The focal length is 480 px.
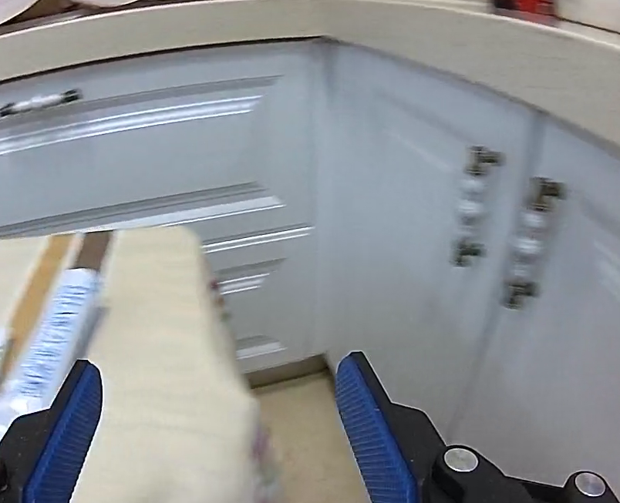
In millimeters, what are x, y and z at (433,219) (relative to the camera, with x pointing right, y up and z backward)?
(138, 34, -514)

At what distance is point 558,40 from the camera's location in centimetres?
26.3

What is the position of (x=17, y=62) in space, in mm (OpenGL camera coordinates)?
(-361, 247, -482)

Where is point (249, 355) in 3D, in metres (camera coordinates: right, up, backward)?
(-0.116, -0.206, -0.916)

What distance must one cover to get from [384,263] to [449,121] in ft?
0.820

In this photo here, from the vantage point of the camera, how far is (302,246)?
821mm

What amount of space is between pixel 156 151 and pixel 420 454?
62.9 centimetres

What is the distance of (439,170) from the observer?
485 millimetres

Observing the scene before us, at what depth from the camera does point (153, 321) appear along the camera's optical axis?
28.7cm

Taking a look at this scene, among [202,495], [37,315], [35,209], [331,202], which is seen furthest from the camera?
[331,202]

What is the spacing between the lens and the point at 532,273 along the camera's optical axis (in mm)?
376

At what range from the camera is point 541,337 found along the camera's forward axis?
37.8cm

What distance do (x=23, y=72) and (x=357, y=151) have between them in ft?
1.530

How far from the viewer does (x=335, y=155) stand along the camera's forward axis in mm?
728

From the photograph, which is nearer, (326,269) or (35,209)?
(35,209)

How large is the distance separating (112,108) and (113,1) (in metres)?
0.157

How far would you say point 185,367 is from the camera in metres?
0.255

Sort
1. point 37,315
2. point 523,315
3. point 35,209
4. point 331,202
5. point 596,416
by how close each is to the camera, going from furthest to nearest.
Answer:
point 331,202 > point 35,209 > point 523,315 > point 596,416 > point 37,315

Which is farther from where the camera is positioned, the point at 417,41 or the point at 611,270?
the point at 417,41

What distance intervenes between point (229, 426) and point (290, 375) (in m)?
0.793

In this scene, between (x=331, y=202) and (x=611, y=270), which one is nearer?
(x=611, y=270)

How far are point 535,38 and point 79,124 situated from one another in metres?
0.558

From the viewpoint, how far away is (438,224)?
0.506 m
